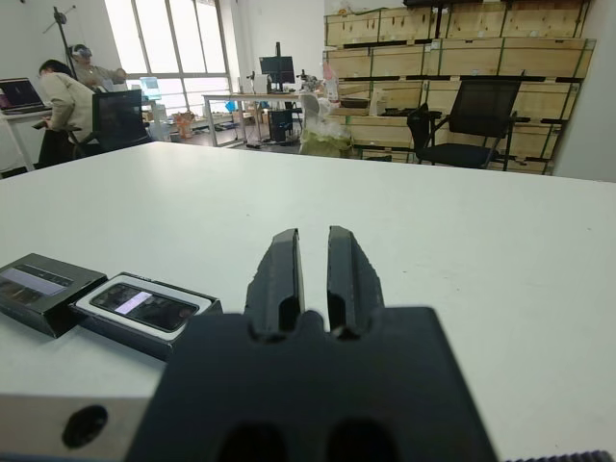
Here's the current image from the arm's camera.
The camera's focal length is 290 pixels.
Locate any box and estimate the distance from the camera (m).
x=144, y=306, 0.2 m
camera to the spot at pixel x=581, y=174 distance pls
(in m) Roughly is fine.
2.0 m
